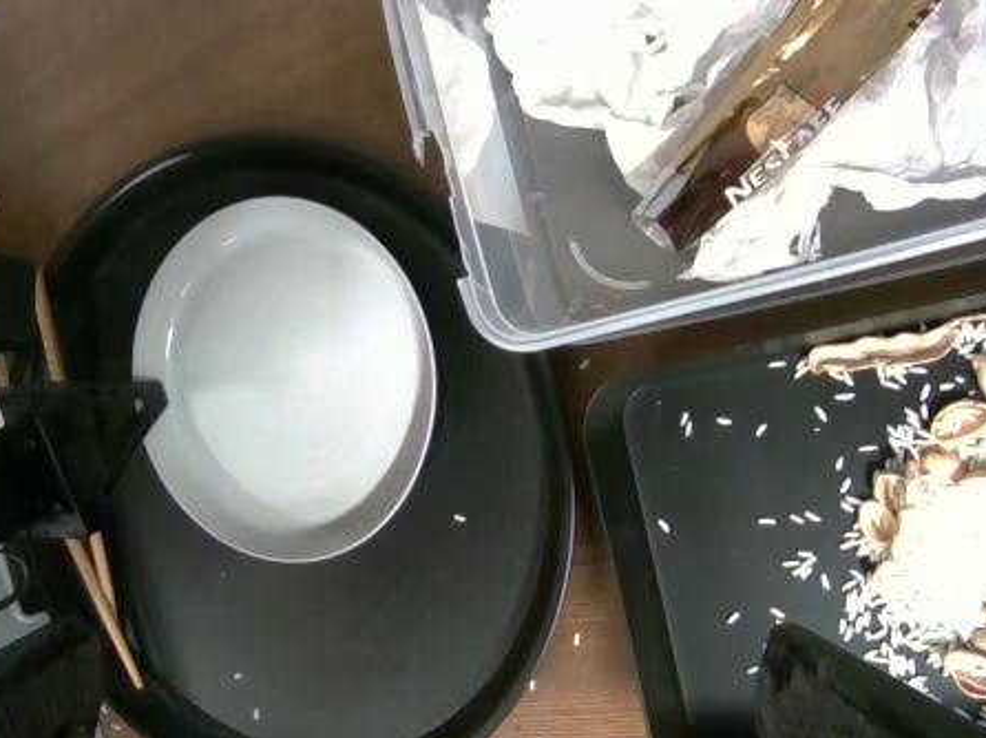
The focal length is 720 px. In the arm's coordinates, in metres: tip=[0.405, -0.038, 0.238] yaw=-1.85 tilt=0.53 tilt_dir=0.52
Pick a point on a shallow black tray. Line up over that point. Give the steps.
Shallow black tray: pixel (708, 482)
Going straight down, the gripper lands at: (639, 444)
Error right in the image ≈ 0.028 m
Error up in the image ≈ -0.015 m
Image right, in the arm's axes = (cos(yaw), sin(yaw)) = (cos(-1.85), sin(-1.85)) = (-0.276, -0.961)
Image up, in the arm's axes = (-sin(yaw), cos(yaw)) = (0.961, -0.276)
Move = error right × image right + error up × image up = 0.028 × (-0.276, -0.961) + (-0.015) × (0.961, -0.276) = (-0.022, -0.023) m
Goal = tip + move = (0.405, -0.038) + (-0.022, -0.023) = (0.383, -0.061) m
Length of the move = √((-0.022)² + (-0.023)²) = 0.032 m
Already lined up (within 0.02 m)? 0.032 ≥ 0.02, so no
